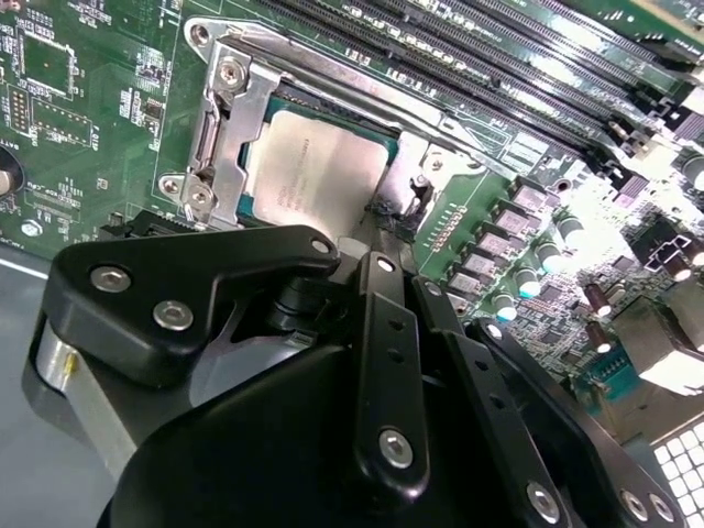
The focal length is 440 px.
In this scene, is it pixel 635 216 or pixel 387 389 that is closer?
pixel 387 389

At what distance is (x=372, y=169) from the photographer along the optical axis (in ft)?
0.468

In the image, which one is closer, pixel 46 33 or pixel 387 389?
pixel 387 389

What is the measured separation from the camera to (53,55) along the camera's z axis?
13.7 cm

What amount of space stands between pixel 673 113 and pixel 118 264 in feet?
0.461

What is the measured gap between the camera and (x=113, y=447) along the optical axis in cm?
6.4

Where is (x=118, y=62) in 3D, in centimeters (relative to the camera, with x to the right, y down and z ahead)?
(-7.3, -6.3, 13.6)

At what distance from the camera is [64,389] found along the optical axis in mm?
75

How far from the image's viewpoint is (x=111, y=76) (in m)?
0.139

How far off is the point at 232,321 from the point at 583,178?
12.2 cm

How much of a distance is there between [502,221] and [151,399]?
123mm

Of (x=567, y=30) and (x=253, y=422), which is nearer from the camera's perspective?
(x=253, y=422)

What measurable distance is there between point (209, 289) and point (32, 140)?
4.92 inches

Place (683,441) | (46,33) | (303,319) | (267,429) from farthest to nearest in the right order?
(683,441)
(46,33)
(303,319)
(267,429)

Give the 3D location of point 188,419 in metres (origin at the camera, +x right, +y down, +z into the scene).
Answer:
(-0.023, 0.023, 0.062)

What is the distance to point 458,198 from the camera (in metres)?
0.154

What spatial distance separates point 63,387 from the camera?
75 millimetres

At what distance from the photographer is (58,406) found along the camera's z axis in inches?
3.01

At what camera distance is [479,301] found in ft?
0.599

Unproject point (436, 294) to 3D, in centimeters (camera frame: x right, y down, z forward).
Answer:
(2.4, 0.9, 12.0)

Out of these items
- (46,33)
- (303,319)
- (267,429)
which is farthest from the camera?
(46,33)

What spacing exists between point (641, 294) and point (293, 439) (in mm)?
164

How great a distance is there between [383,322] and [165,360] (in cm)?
4.2
